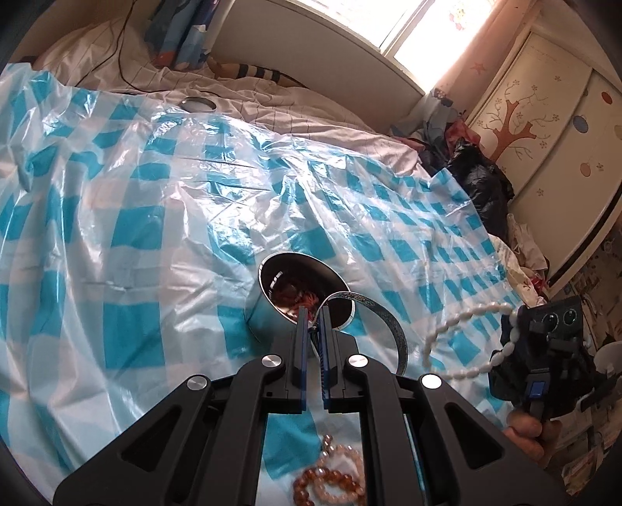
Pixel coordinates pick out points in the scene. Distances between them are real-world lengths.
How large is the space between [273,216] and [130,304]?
225mm

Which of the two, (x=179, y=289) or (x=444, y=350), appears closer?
(x=179, y=289)

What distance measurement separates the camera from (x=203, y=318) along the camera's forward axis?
0.19 metres

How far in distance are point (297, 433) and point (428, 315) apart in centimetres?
28.7

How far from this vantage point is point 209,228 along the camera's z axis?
0.844 feet

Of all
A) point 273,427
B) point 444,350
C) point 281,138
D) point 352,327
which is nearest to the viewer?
point 273,427

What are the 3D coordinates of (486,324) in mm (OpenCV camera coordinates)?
(394, 159, 408)

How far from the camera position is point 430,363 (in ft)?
0.90

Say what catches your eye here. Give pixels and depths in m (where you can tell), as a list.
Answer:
- blue-and-white checked plastic sheet (155, 217): 0.214 m
- white bead bracelet (460, 318)
- amber bead bracelet (326, 483)
- round metal tin (264, 307): 0.192 m
- pale pink pearl strand (342, 457)
- tin lid (198, 104): 0.488 m

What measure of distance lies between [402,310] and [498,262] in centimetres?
66.2

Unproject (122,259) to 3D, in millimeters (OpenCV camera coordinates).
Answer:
(-170, 5, 170)

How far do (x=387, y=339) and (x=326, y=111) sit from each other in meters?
0.93

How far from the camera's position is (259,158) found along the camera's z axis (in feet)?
1.45

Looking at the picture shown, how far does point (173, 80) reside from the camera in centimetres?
48.6

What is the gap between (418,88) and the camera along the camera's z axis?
103.9cm

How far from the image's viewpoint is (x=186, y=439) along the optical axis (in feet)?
0.12

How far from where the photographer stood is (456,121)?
1079mm

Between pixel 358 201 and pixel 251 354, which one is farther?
pixel 358 201
